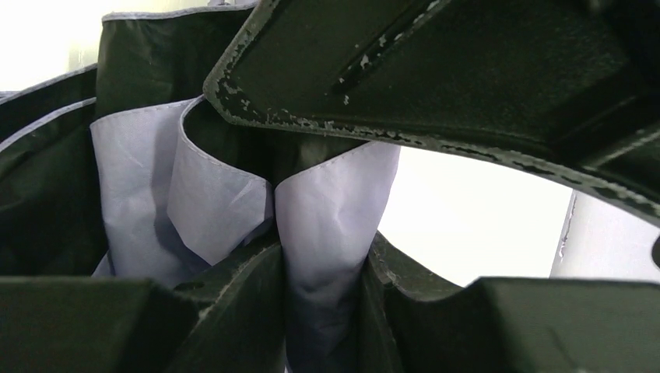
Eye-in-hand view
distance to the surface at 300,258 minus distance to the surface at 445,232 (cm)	-20.5
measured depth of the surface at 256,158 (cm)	10.9
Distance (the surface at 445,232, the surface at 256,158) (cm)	23.9
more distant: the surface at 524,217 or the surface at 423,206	surface at 524,217
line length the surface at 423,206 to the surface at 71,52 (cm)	23.7
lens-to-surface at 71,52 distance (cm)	12.0
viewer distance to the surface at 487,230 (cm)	35.5
